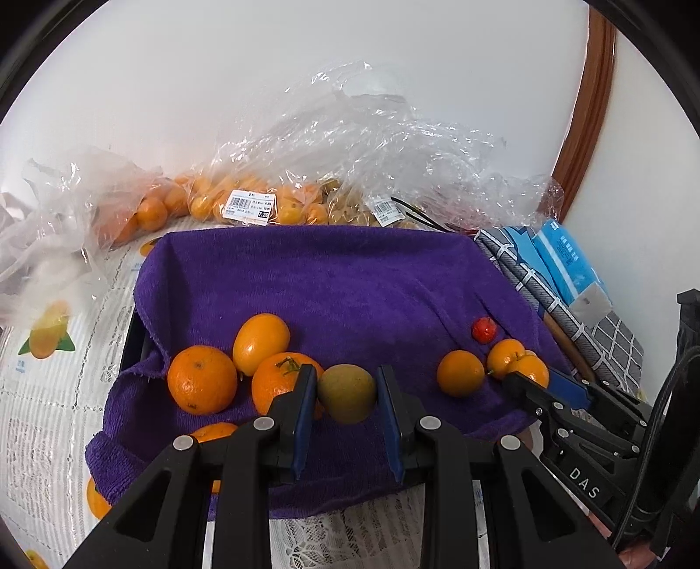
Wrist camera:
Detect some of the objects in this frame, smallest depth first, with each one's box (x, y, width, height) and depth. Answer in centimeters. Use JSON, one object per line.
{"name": "orange fruit", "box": [167, 345, 71, 70], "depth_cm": 12.3}
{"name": "orange fruit", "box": [251, 352, 72, 63], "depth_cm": 12.9}
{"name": "orange fruit", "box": [232, 313, 58, 63], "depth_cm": 15.1}
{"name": "orange fruit", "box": [437, 350, 48, 47], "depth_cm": 16.3}
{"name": "orange fruit", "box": [486, 338, 39, 42], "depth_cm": 18.0}
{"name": "small red tomato", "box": [472, 316, 25, 28], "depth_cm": 21.0}
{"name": "purple towel", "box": [86, 226, 481, 292], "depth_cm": 23.2}
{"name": "orange fruit", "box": [136, 197, 32, 35], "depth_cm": 23.8}
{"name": "orange fruit", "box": [164, 184, 25, 34], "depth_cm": 26.5}
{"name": "orange fruit", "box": [189, 194, 24, 28], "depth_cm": 26.7}
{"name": "orange fruit", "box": [275, 198, 28, 27], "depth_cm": 27.2}
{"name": "orange fruit", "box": [306, 203, 23, 22], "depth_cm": 29.1}
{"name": "clear plastic bag", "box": [190, 62, 373, 170], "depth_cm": 31.2}

